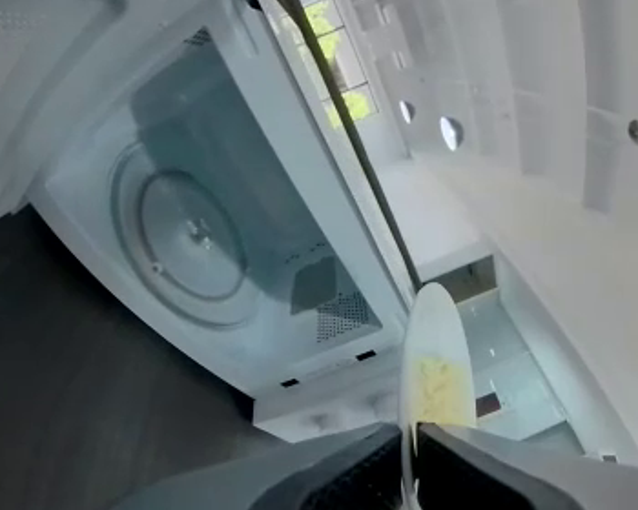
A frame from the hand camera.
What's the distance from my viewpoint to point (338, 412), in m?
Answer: Approx. 0.306 m.
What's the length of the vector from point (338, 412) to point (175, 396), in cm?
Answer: Approx. 18.5 cm.
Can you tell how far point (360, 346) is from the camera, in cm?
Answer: Approx. 28.7 cm.
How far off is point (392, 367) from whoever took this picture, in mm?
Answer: Approx. 277 mm.
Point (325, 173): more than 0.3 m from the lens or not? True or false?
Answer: False.
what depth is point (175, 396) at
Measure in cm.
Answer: Approx. 28.0 cm.
